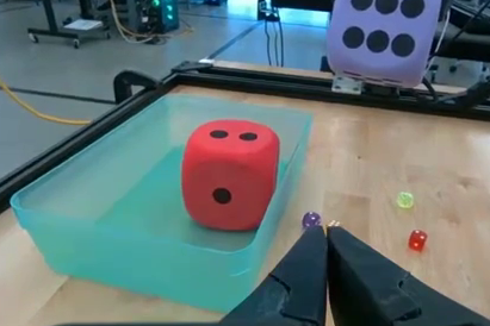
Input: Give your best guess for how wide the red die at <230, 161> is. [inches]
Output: 3.1
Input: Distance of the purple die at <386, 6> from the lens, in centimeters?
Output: 29.7
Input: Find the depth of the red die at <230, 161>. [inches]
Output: 12.2
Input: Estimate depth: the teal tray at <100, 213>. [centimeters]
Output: 37.1
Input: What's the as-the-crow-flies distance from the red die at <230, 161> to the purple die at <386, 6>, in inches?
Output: 6.8
